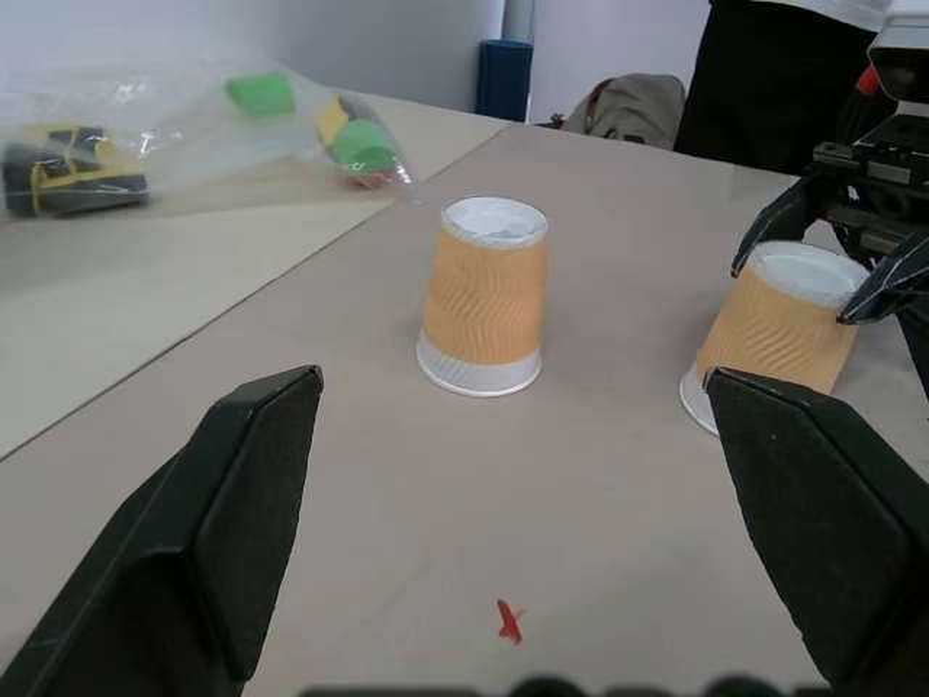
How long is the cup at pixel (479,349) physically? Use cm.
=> 10.2
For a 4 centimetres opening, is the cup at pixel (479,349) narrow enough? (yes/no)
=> No
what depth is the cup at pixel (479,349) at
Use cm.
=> 29.0
